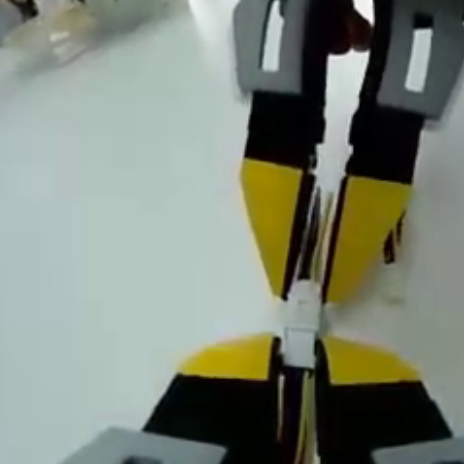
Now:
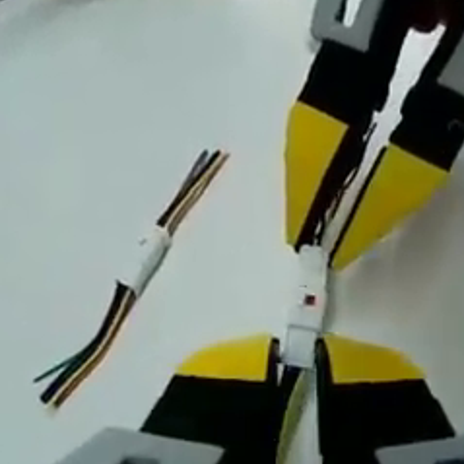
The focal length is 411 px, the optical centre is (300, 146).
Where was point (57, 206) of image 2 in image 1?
[55, 294]
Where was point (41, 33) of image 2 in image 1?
[9, 105]
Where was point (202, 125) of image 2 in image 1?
[205, 188]
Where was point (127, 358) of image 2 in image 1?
hidden
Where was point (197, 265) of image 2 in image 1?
hidden
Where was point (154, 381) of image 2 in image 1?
out of view
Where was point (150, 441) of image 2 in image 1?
on the gripper
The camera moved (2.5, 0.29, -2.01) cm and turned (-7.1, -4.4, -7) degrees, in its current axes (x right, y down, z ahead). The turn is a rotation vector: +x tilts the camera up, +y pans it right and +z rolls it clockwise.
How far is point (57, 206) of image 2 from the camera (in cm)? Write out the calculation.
Match in image 1: (55, 294)
Lens distortion: too large to triangulate
Estimated depth ~ 21.4 cm
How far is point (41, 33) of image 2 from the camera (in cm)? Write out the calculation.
Match in image 1: (9, 105)
Lens distortion: too large to triangulate
Estimated depth ~ 49.4 cm
